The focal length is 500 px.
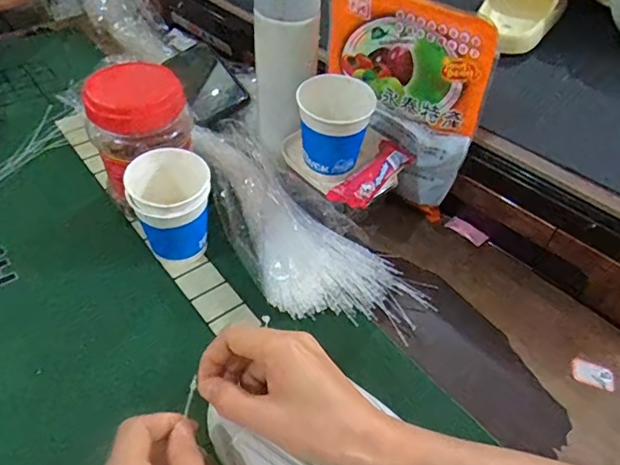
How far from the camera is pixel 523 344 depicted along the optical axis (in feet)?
1.492

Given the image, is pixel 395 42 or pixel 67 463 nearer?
pixel 67 463

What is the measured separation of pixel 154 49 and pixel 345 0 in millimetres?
387

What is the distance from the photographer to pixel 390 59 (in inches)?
18.56

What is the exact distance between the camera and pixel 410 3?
43.1 cm

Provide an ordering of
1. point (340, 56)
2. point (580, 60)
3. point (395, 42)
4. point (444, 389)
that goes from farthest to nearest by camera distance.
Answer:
point (580, 60) > point (340, 56) > point (395, 42) > point (444, 389)

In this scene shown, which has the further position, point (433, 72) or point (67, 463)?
point (433, 72)

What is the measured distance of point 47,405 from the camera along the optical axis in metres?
0.394

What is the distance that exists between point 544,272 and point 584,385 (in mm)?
124

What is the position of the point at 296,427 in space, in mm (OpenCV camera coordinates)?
(-8, 114, 292)

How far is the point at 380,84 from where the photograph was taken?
0.496 m

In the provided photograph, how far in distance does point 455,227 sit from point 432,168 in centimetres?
7.6

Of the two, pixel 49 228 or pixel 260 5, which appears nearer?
pixel 260 5

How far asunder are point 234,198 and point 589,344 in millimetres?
382

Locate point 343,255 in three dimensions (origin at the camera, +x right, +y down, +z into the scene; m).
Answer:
(0.032, 0.022, 0.474)

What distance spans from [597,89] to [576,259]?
286mm

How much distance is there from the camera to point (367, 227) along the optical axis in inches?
21.06

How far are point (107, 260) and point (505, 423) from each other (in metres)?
0.391

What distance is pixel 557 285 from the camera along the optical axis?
50.7cm

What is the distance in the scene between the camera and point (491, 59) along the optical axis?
40.9cm

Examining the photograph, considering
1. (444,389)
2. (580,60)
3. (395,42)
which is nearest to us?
(444,389)

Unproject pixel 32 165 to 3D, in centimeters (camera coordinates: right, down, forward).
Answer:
(-31.6, -7.6, 57.7)

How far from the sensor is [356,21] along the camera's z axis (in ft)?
1.560
